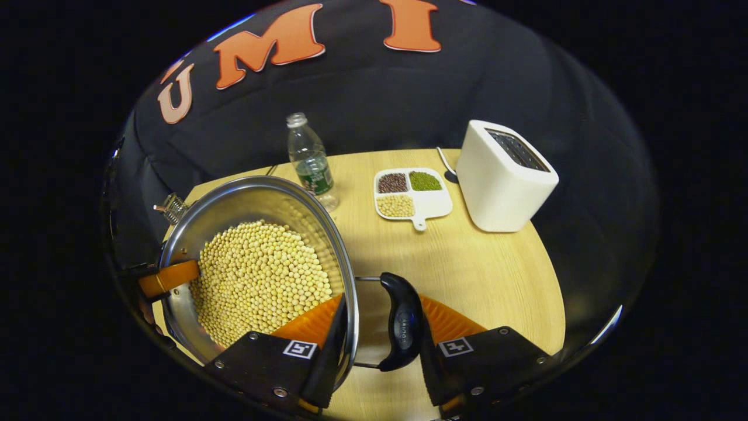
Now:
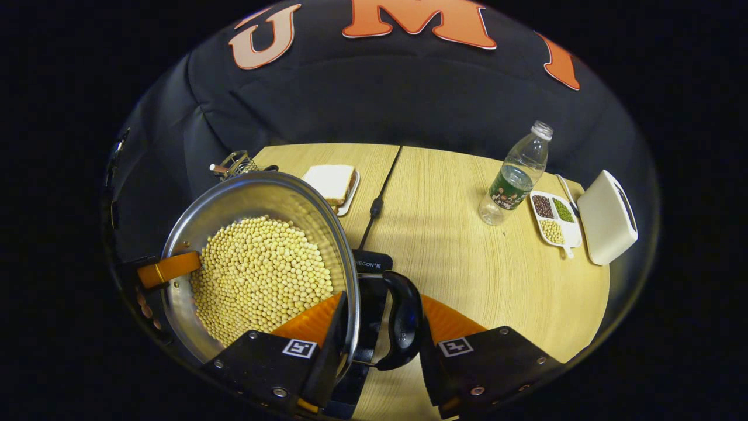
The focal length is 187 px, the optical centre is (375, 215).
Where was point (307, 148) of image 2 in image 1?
[219, 181]
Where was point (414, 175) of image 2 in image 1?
hidden
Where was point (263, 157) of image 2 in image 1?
[194, 193]
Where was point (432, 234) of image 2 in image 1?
hidden
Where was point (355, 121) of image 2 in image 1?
[246, 152]
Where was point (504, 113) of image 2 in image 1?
[356, 107]
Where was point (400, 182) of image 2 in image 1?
hidden
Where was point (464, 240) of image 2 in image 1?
hidden
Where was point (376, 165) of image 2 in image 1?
hidden
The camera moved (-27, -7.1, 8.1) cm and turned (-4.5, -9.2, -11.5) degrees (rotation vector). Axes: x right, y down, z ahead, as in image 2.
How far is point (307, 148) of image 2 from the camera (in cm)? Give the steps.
In image 1: (219, 181)
Lens distortion: too large to triangulate
Depth by eye ≈ 54.8 cm
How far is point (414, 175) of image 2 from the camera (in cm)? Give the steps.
In image 1: hidden, so can't triangulate
Depth by eye ≈ 42.3 cm
